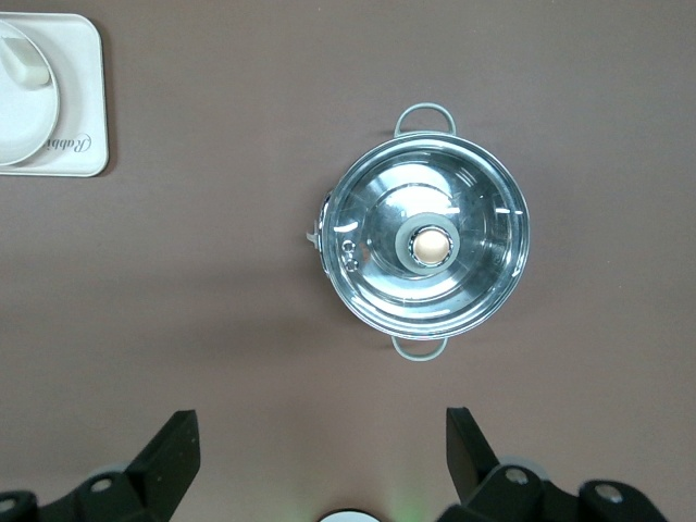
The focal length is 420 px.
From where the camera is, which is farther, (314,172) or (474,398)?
(474,398)

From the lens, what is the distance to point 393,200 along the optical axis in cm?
57.2

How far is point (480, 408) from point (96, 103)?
0.73 m

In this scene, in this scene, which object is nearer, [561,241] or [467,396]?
[561,241]

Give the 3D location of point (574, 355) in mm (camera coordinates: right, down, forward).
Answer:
(343, 141, 640)

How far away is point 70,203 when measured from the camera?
0.63m

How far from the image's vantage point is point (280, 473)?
2.260 feet

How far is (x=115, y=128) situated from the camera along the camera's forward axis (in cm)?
61.0

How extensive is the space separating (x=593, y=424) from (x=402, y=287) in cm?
38.6

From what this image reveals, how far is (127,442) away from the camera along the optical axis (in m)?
0.69

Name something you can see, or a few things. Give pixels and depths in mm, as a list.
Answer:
- tray (85,103): 603 mm
- bun (24,66): 592 mm

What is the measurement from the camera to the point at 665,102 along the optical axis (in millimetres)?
578

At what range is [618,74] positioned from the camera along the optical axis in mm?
575

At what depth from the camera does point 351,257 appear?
0.53 metres

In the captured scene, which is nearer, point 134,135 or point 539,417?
point 134,135

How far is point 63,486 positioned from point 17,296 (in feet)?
1.09

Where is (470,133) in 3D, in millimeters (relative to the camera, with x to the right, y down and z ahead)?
(170, -184, 595)

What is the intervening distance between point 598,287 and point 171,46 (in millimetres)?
712
